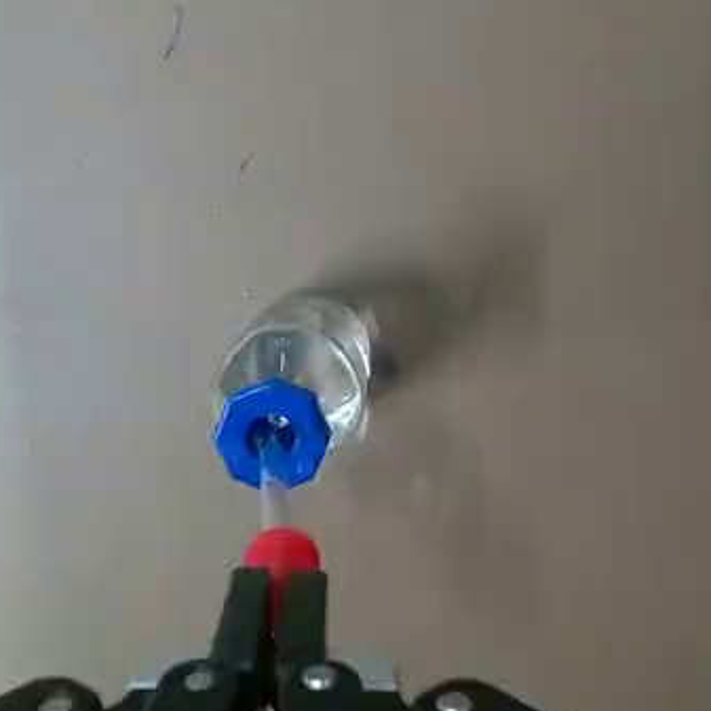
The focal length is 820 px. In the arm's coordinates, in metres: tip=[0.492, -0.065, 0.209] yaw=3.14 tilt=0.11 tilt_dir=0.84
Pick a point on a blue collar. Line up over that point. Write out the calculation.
Blue collar: pixel (268, 431)
Where the gripper would land: (325, 435)
Error right in the image ≈ -0.018 m
Error up in the image ≈ -0.001 m
Image right, in the arm's axes = (cos(yaw), sin(yaw)) = (cos(3.14), sin(3.14)) = (-1.000, 0.002)
Image up, in the arm's axes = (-sin(yaw), cos(yaw)) = (-0.002, -1.000)
Move = error right * image right + error up * image up = -0.018 * (-1.000, 0.002) + (-0.001) * (-0.002, -1.000) = (0.018, 0.001) m
Target = tip + move = (0.492, -0.065) + (0.018, 0.001) = (0.510, -0.064) m
Distance to move = sqrt(0.018^2 + 0.001^2) = 0.018 m
Already lined up (within 0.02 m)? 0.018 < 0.02, so yes
